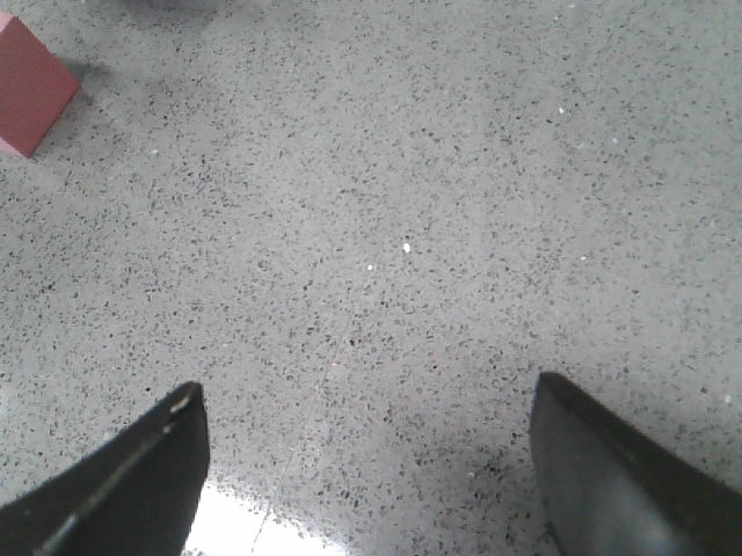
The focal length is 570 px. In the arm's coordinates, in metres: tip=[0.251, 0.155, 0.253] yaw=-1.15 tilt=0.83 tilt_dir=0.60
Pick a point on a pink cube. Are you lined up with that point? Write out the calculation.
Pink cube: at (37, 86)
Spot straight below the gripper: (449, 485)
Error right in the image ≈ -0.223 m
Error up in the image ≈ 0.229 m
Image right, in the arm's axes = (cos(yaw), sin(yaw)) = (cos(-1.15), sin(-1.15)) = (0.408, -0.913)
Image up, in the arm's axes = (-sin(yaw), cos(yaw)) = (0.913, 0.408)
Move = error right × image right + error up × image up = -0.223 × (0.408, -0.913) + 0.229 × (0.913, 0.408) = (0.118, 0.297) m
Target = tip + move = (0.251, 0.155) + (0.118, 0.297) = (0.369, 0.452) m
Length of the move = √(0.118² + 0.297²) = 0.320 m
Lined up (within 0.02 m)? 0.320 ≥ 0.02, so no
